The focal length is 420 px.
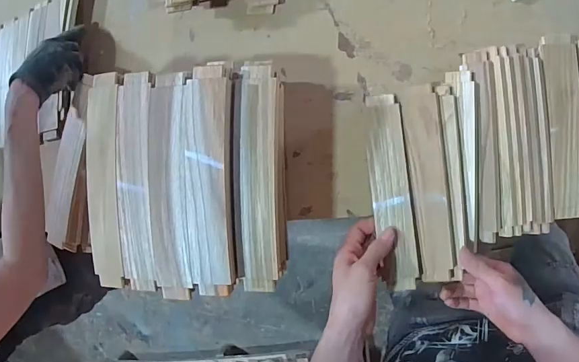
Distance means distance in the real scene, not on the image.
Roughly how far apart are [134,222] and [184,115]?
13.2 centimetres

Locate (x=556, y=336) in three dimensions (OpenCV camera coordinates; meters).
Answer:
(0.287, 0.178, 0.366)

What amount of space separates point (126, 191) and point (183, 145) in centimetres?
9.0

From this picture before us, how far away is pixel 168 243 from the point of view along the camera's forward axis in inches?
17.53

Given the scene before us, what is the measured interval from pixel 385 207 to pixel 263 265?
16.3 cm

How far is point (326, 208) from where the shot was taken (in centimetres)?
53.4

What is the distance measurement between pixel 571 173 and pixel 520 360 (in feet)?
0.814

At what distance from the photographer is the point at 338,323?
0.433m

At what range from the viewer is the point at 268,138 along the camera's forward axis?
0.442m

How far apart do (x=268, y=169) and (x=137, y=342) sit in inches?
56.02

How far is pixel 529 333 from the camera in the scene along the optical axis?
1.283ft

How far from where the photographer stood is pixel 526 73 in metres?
0.444

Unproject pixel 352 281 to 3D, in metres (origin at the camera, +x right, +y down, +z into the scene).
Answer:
(0.067, 0.111, 0.446)

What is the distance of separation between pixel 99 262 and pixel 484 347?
0.488m

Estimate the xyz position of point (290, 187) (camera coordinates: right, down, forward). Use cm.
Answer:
(0.2, 0.9, 54.3)

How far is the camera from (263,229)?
44.9cm

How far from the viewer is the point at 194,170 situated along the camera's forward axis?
43.6 centimetres

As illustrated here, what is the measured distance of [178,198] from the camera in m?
0.442
